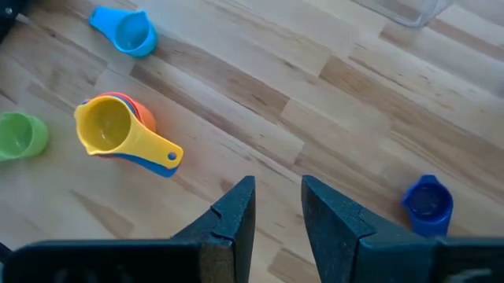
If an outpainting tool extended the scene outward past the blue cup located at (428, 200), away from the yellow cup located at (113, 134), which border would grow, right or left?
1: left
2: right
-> 2
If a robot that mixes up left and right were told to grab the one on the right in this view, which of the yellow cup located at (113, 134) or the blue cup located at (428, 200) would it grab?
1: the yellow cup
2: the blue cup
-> 1
